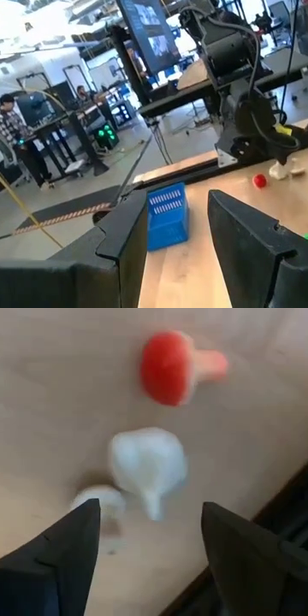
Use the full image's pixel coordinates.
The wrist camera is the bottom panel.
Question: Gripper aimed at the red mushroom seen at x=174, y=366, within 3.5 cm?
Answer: No

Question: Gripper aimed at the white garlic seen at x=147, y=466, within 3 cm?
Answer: Yes

